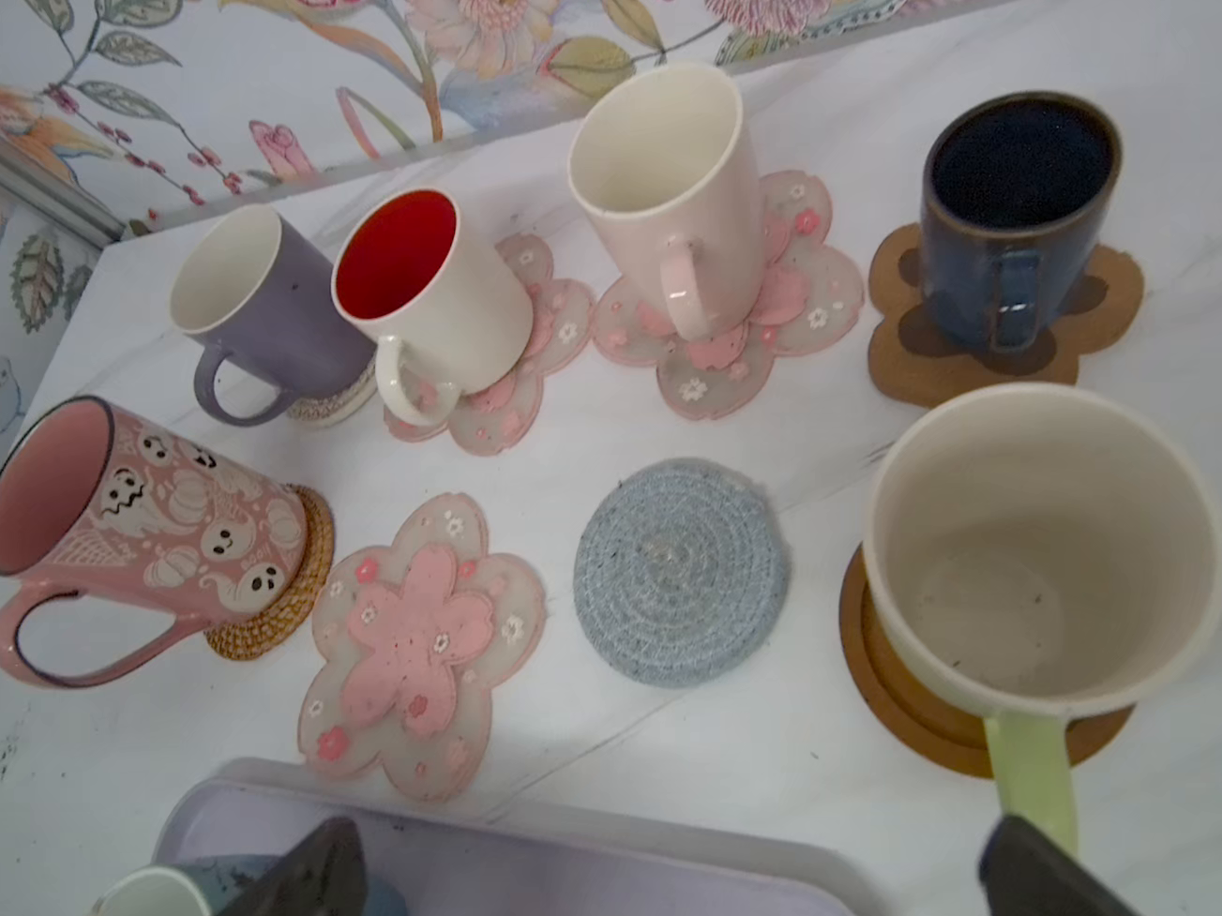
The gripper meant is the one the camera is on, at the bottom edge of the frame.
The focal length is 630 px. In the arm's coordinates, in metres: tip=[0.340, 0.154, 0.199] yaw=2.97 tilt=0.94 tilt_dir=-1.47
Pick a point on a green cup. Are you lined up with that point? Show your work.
Green cup: pixel (1048, 565)
Where the gripper would land if lowered vertically: (816, 819)
Offset right in the image ≈ 0.097 m
Offset up in the image ≈ 0.081 m
Image right, in the arm's axes = (cos(yaw), sin(yaw)) = (cos(2.97), sin(2.97)) = (-0.985, 0.171)
Image up, in the arm's axes = (-sin(yaw), cos(yaw)) = (-0.171, -0.985)
Move = offset right × image right + offset up × image up = 0.097 × (-0.985, 0.171) + 0.081 × (-0.171, -0.985) = (-0.109, -0.063) m
New position = tip + move = (0.340, 0.154) + (-0.109, -0.063) = (0.231, 0.091) m
Length of the move = √((-0.109)² + (-0.063)²) = 0.126 m
Lined up (within 0.02 m)? 0.126 ≥ 0.02, so no
